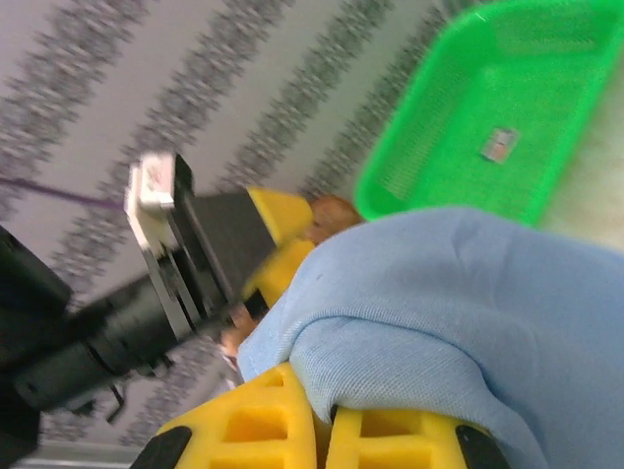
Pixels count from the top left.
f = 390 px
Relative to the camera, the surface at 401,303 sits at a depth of 3.3 inches.
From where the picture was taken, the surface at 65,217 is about 20.0 inches away.
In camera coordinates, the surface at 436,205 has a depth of 23.5 inches.
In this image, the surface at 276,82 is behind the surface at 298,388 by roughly 19.8 inches.
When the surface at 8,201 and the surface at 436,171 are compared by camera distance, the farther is the surface at 436,171.
